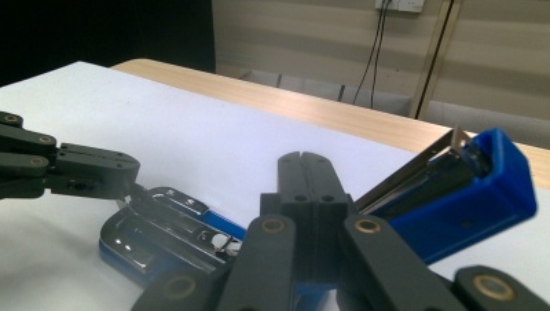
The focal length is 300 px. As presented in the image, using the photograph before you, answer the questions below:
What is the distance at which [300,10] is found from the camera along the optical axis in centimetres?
128.0

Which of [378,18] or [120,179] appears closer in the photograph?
[120,179]

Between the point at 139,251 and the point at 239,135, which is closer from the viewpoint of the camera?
the point at 139,251

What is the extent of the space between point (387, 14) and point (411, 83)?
30.0cm

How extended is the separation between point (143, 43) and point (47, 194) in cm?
82.4

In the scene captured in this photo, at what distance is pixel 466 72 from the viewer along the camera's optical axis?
1153mm

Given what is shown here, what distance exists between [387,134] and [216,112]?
0.602 ft

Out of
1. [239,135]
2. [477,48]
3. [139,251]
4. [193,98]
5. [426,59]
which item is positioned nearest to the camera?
[139,251]

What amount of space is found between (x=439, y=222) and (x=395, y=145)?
244 millimetres

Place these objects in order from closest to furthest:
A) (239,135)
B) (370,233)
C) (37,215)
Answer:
(370,233), (37,215), (239,135)

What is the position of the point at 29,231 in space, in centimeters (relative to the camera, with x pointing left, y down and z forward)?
(16.0, 5.0, 19.3)

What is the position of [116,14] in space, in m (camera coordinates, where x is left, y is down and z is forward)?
(0.434, -0.386, 0.815)

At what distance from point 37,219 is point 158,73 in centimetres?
31.3

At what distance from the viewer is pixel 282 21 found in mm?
1338

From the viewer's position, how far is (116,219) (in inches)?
6.95

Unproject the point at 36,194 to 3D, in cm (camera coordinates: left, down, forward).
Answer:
(11.7, 1.9, 14.5)

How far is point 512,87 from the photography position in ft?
3.632

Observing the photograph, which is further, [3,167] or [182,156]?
[182,156]

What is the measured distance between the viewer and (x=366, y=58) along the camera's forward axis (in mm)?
1263

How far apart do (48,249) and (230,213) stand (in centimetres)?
11.2

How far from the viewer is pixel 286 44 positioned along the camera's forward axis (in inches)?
54.56

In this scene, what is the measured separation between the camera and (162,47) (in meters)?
0.980

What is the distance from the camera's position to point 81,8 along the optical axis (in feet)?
2.432
